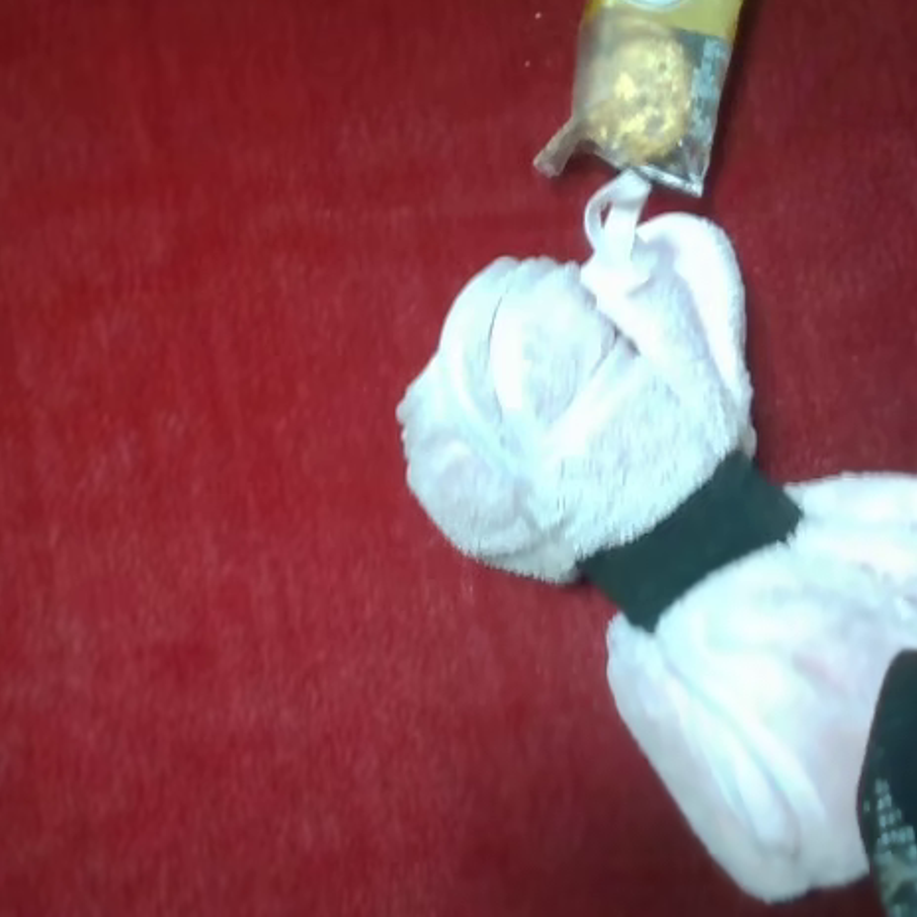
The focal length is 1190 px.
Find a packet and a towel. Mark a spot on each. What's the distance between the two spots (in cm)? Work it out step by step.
Packet: at (649, 60), depth ≈ 35.7 cm
Towel: at (649, 542), depth ≈ 30.7 cm
Difference across the image ≈ 13.9 cm
Depth difference = 35.7 - 30.7 = 5.0 cm
Total distance = sqrt(difference across the image^2 + depth difference^2) = sqrt(13.9^2 + 5.0^2) = 14.8 cm
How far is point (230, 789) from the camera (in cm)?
37.4
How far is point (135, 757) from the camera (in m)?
0.375
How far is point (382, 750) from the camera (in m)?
0.373
